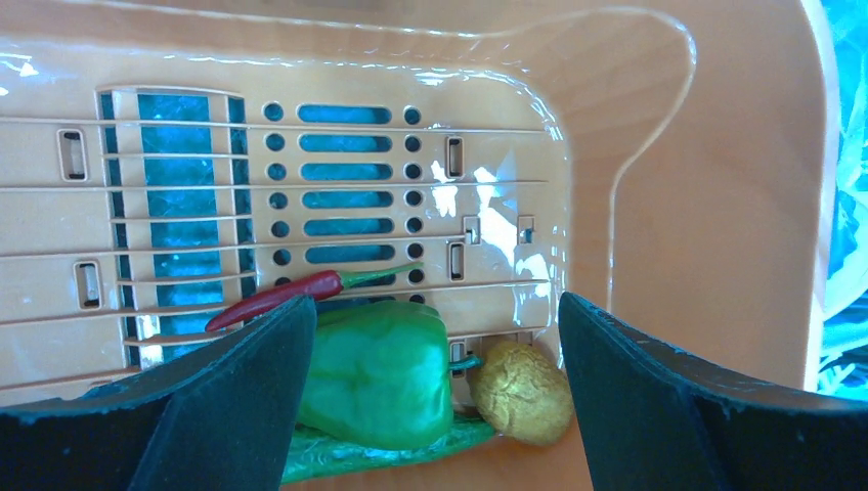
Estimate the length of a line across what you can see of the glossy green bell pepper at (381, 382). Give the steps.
Real size ≈ 7.1 cm
Edges: (369, 446), (398, 301)
Apparent size = √((398 - 369)² + (446 - 301)²) = 148 px
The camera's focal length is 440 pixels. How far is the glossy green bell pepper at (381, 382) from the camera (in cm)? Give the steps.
Distance from the camera = focal length · real size / apparent size = 440 · 7.1 / 148 = 21.1 cm
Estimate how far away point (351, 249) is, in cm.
26.0
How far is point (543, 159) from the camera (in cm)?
28.3
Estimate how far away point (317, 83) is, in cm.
24.1
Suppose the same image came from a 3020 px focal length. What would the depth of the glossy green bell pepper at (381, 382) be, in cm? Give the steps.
Distance from the camera = focal length · real size / apparent size = 3020 · 7.1 / 148 = 144.9 cm
